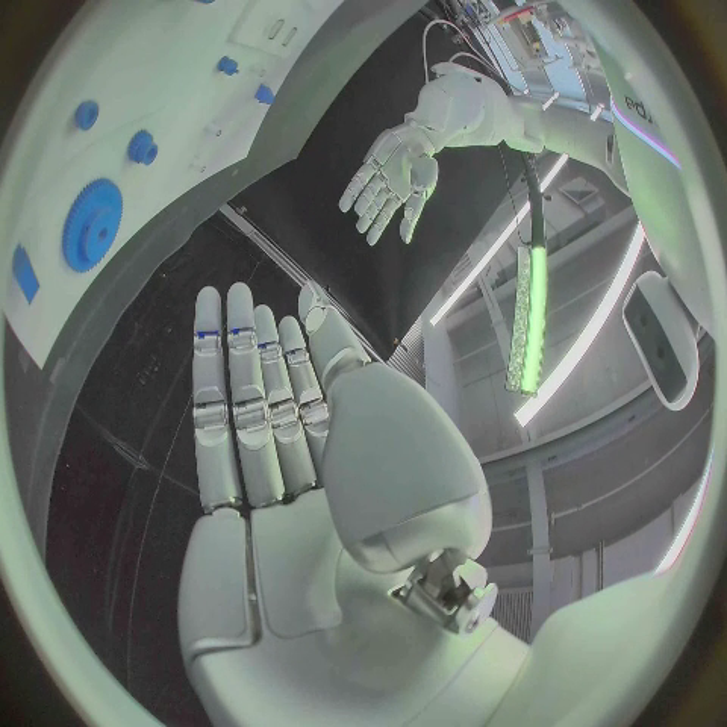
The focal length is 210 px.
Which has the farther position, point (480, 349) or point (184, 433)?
point (480, 349)

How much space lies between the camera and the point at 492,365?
2.577 m

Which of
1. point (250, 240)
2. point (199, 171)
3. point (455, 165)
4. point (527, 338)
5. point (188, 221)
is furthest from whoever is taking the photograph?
point (455, 165)

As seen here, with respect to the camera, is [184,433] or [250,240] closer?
[184,433]

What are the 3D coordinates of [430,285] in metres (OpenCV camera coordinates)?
(0.547, -0.452, 1.403)

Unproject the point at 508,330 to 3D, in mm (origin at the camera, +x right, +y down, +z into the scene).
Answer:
(1919, -318, 2158)

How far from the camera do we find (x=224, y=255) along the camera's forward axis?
2.224 feet

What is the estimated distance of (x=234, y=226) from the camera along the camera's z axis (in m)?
0.675

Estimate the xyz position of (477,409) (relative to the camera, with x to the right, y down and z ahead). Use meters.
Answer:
(1.646, 0.514, 2.458)

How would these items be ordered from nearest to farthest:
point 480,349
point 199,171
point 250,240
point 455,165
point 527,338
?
point 199,171, point 527,338, point 250,240, point 455,165, point 480,349

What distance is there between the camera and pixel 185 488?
52.2cm

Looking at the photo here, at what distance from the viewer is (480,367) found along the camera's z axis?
268.5 centimetres

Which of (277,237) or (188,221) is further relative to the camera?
(277,237)

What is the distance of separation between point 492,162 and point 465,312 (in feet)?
8.158

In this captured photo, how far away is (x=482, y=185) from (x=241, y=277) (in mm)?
1486

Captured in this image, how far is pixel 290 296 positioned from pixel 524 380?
92.9cm

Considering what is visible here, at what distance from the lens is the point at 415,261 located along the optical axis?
1.267m

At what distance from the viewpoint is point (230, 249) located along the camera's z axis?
2.292ft

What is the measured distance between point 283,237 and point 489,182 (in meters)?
1.352

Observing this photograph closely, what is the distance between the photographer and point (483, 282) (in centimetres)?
256.5

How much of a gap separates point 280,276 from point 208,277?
0.320 m

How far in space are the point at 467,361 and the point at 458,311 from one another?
30.60 inches

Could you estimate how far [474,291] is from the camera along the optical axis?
2979 mm
